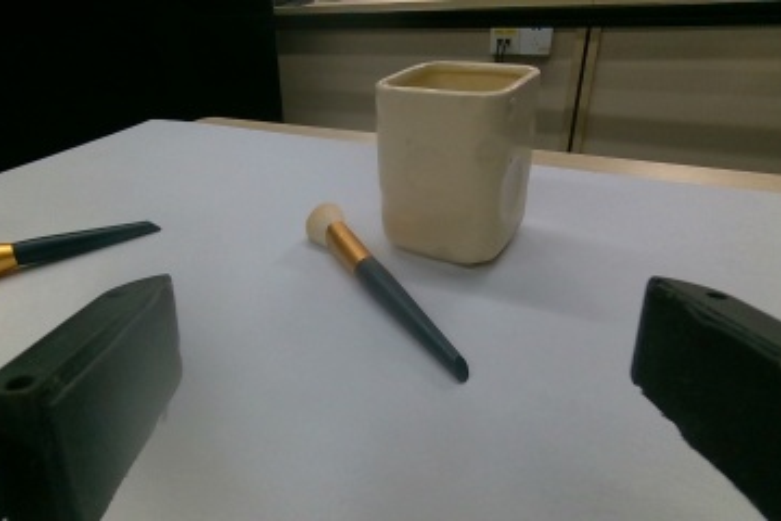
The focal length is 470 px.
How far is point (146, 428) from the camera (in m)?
0.08
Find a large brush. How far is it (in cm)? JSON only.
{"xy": [9, 255], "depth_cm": 32.4}
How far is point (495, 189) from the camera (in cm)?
26.6
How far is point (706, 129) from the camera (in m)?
1.25
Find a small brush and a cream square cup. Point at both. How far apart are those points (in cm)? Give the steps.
Small brush: at (387, 287), depth ≈ 26.5 cm
Cream square cup: at (456, 157), depth ≈ 25.8 cm
Gap across the image ≈ 8.1 cm
Depth gap = 26.5 - 25.8 = 0.7 cm
Total distance = sqrt(gap across the image^2 + depth gap^2) = sqrt(8.1^2 + 0.7^2) = 8.1 cm
